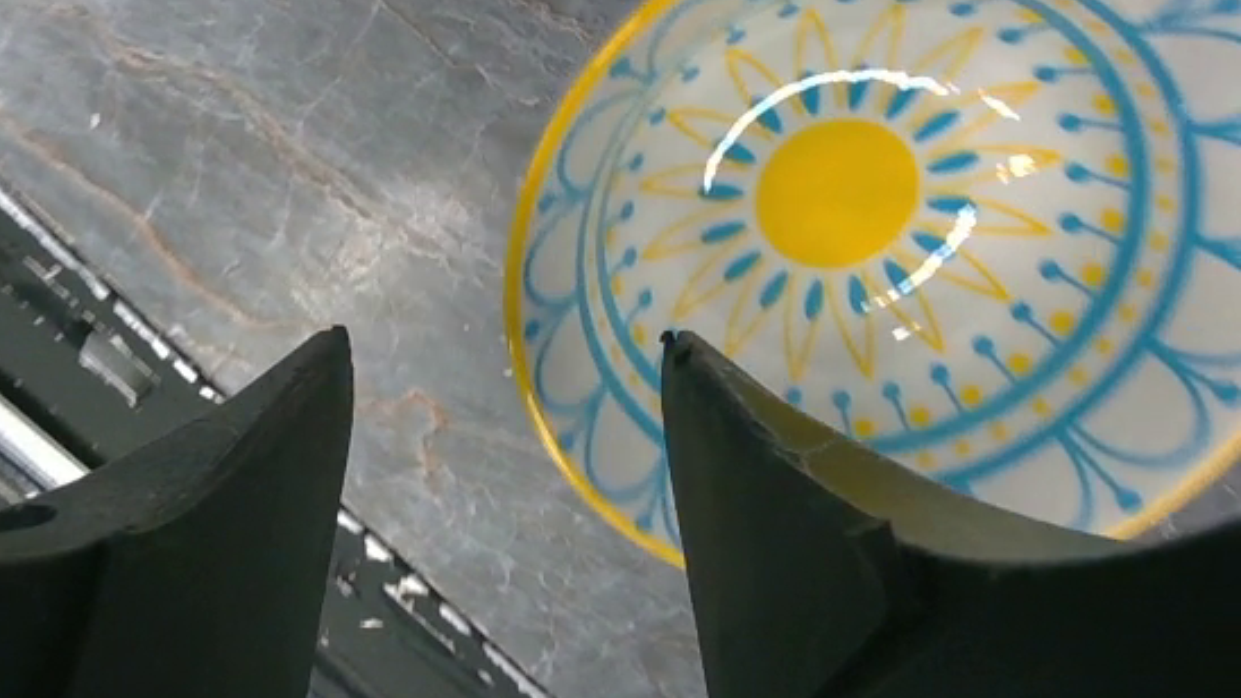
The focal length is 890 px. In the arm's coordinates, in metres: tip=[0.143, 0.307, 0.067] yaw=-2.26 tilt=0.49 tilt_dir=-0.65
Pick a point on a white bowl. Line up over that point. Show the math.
White bowl: pixel (916, 128)
Spot straight below the gripper: (511, 227)
Error right in the picture: about 0.080 m
Error up in the picture: about 0.030 m
Picture right, in the arm's axes = (cos(yaw), sin(yaw)) = (cos(-2.26), sin(-2.26)) = (-0.636, -0.772)
Picture up, in the arm's axes = (-sin(yaw), cos(yaw)) = (0.772, -0.636)
Move = error right * picture right + error up * picture up = 0.080 * (-0.636, -0.772) + 0.030 * (0.772, -0.636) = (-0.028, -0.081) m
Target = tip + move = (0.143, 0.307) + (-0.028, -0.081) = (0.115, 0.226) m
Distance to move = sqrt((-0.028)^2 + (-0.081)^2) = 0.086 m
Already lined up (within 0.02 m)? 0.086 >= 0.02, so no
